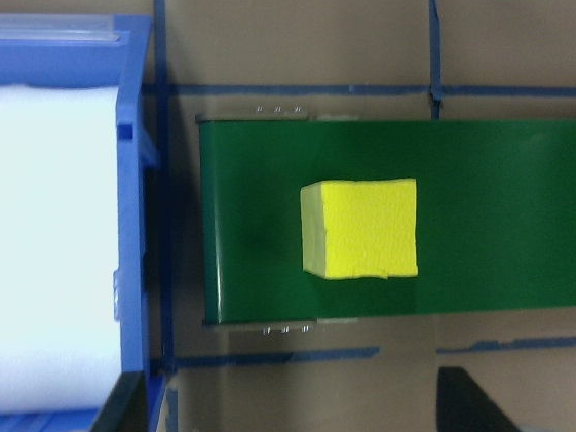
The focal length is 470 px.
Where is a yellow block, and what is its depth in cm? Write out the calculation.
Location: (361, 230)
Edges: (301, 231), (415, 228)
Apparent size = √((415 - 301)² + (231 - 228)²) = 114 px
Real size ≈ 7.7 cm
Depth = focal length × real size / apparent size = 470 × 7.7 / 114 = 31.7 cm
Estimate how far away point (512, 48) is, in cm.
43.3
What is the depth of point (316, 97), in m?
0.42
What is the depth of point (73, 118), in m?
0.37
